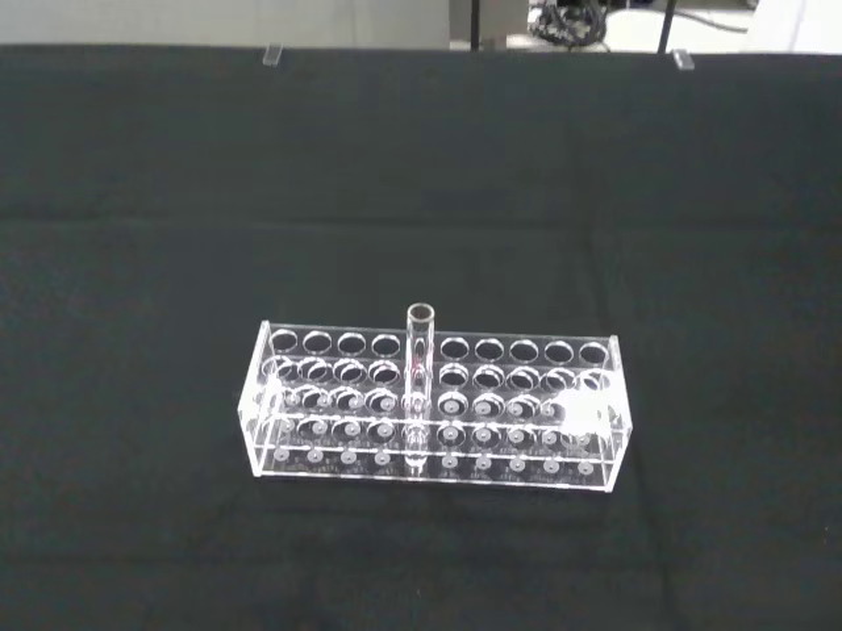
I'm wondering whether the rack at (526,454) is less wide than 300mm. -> Yes
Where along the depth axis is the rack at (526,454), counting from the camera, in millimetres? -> 544mm
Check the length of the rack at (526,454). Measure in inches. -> 9.9in
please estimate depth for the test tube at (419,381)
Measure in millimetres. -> 510mm
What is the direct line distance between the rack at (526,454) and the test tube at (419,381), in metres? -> 0.095m
